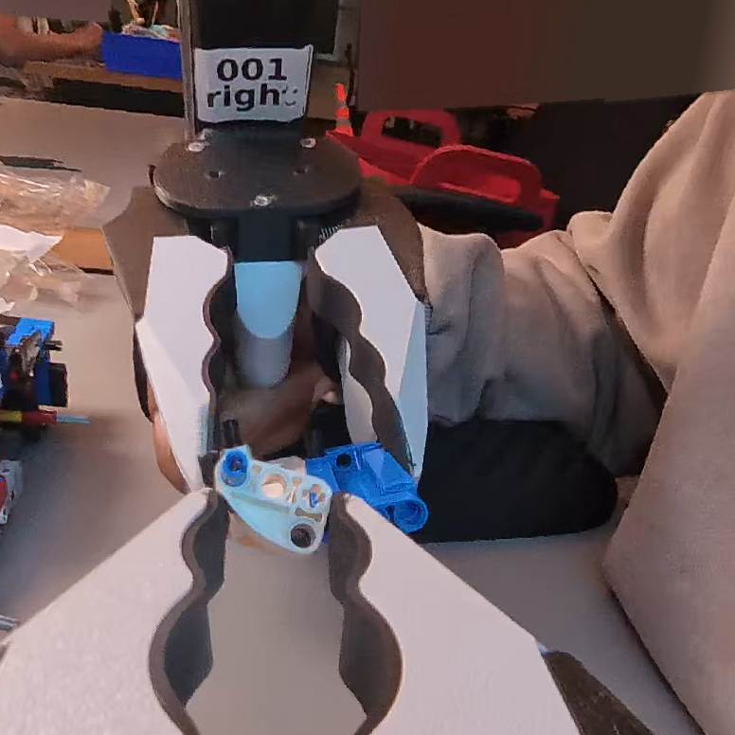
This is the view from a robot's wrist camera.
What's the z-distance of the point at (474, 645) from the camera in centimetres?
roughly 9.3 cm
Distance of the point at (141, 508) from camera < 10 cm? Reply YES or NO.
NO
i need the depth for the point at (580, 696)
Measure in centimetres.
roughly 8.5 cm
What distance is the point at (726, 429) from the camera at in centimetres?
roughly 28.9 cm
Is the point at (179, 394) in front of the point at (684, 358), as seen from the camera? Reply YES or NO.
YES
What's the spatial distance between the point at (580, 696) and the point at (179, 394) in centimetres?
roughly 15.1 cm
